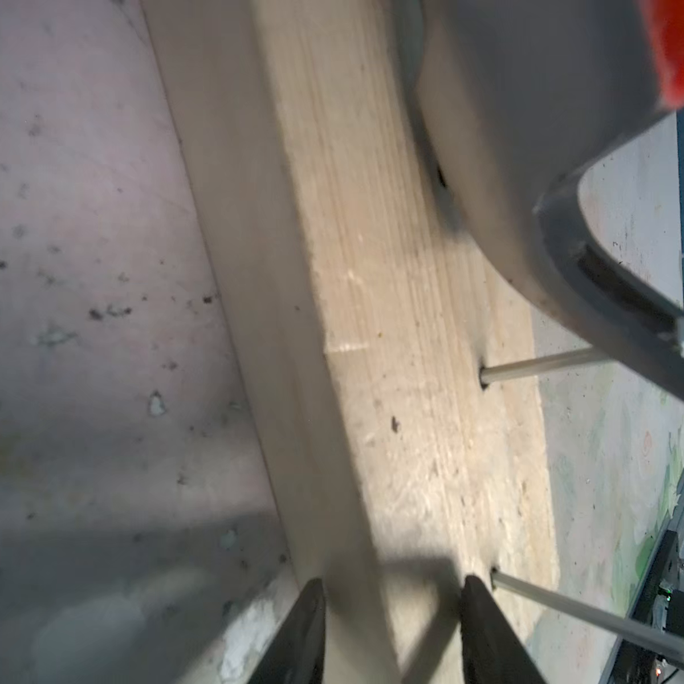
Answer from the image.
1. gripper axis vs the wooden block: inside 3 cm?
No.
2. From the fingertips, how far forward (along the gripper axis) is the wooden block, in cm?
1.2 cm.
